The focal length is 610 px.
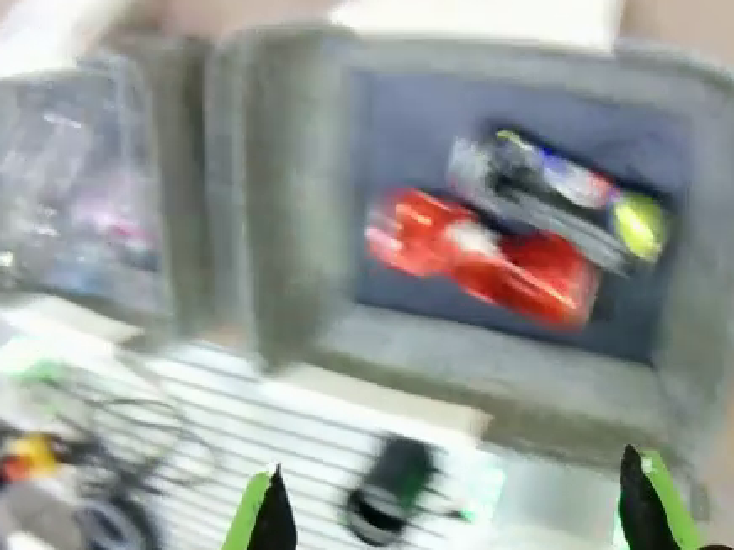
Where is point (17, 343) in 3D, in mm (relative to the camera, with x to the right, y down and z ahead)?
(-520, 89, 806)

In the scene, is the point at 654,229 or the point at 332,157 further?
the point at 332,157

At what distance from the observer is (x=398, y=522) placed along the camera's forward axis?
60.7 cm

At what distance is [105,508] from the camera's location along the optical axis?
86.5 centimetres

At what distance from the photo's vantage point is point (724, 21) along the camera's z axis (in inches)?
11.75

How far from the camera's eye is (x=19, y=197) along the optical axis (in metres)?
0.55

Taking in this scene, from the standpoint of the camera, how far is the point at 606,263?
36.1cm

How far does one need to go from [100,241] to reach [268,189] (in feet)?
0.78

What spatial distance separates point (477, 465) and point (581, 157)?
371 millimetres

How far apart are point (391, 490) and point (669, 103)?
0.45 metres

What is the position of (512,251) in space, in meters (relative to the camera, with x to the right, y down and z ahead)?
(0.087, -0.015, 0.360)

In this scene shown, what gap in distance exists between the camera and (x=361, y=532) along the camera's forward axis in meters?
0.60

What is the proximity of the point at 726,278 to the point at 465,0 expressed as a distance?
0.652 feet

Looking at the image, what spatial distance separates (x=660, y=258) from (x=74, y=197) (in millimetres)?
498

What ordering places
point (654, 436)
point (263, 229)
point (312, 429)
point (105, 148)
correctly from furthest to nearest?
point (312, 429) → point (105, 148) → point (263, 229) → point (654, 436)

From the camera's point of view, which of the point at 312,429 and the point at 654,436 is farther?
the point at 312,429

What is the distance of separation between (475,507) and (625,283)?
331mm

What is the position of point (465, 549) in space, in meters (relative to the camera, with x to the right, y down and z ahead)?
(0.112, 0.321, 0.664)

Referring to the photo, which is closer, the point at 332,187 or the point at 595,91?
the point at 595,91

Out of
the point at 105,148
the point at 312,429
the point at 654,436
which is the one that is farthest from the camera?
the point at 312,429

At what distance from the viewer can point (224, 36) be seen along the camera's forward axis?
1.417 ft

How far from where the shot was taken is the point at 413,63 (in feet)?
1.22

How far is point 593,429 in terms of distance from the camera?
0.35 metres
